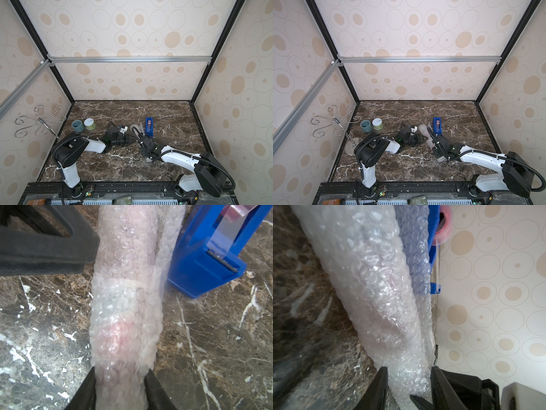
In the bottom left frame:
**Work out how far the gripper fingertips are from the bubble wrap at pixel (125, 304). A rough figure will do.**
0.05 metres.

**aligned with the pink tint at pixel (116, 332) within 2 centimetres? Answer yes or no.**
No.

